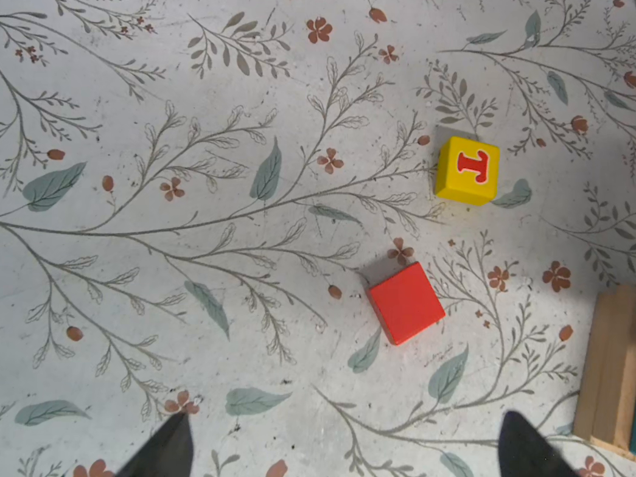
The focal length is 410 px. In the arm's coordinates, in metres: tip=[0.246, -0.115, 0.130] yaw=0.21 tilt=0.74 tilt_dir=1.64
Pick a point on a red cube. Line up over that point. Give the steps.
Red cube: pixel (406, 305)
Going straight down, the gripper lands at: (311, 375)
Offset right in the image ~ 0.048 m
Offset up in the image ~ 0.032 m
Image right, in the arm's axes = (cos(yaw), sin(yaw)) = (cos(0.21), sin(0.21)) = (0.978, 0.208)
Image up, in the arm's axes = (-sin(yaw), cos(yaw)) = (-0.208, 0.978)
Move = offset right * image right + offset up * image up = 0.048 * (0.978, 0.208) + 0.032 * (-0.208, 0.978) = (0.040, 0.041) m
Target = tip + move = (0.246, -0.115) + (0.040, 0.041) = (0.286, -0.074) m
Distance to move = sqrt(0.040**2 + 0.041**2) = 0.057 m
Lined up before the move (within 0.02 m)? 0.057 >= 0.02, so no
